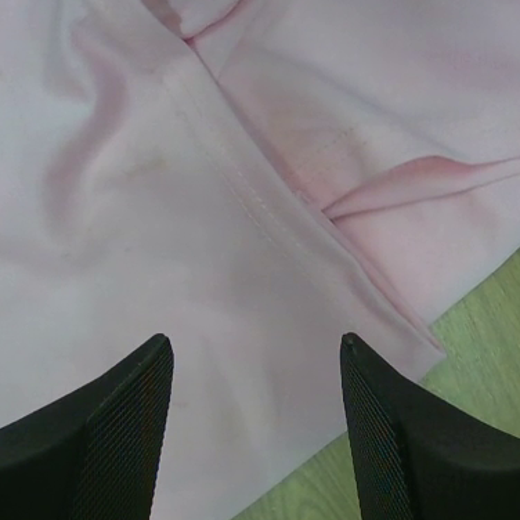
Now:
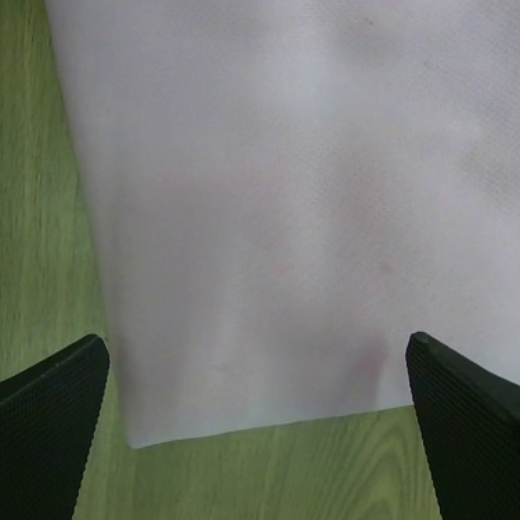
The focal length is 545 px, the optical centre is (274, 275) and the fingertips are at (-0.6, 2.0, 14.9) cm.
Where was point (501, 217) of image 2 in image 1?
[239, 317]
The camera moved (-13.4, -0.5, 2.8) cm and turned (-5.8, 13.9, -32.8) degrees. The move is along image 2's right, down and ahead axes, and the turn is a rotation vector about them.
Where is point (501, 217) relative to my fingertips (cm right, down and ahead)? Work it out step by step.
Same point in image 1: (239, 317)
Lens distortion: small
With the camera's turn undone = (239, 317) rotated by (5.8, -13.9, 32.8) degrees = (106, 200)
Disparity in x = 106 - 501 = -395 px
Pixels from centre = 106 - 274 = -168 px
Depth = (focal length · move right - pixels from centre · move ahead) / disparity = (545 · (-13.4) - (-168) · 2.8) / (-395) = (-7303 - (-470.4)) / (-395) = -6832.6 / (-395) = 17.3 cm
Right of the camera = (x - centre x) · depth / focal length = (501 - 274) · 17.3 / 545 = 7.2 cm
Down from the camera = (y - centre y) · depth / focal length = (217 - 275) · 17.3 / 545 = -1.8 cm
Offset = (right, down, depth) - fingertips = (7.2, -1.8, 17.3) - (-0.6, 2.0, 14.9) = (7.8, -3.8, 2.4) cm
Between the fingers? no
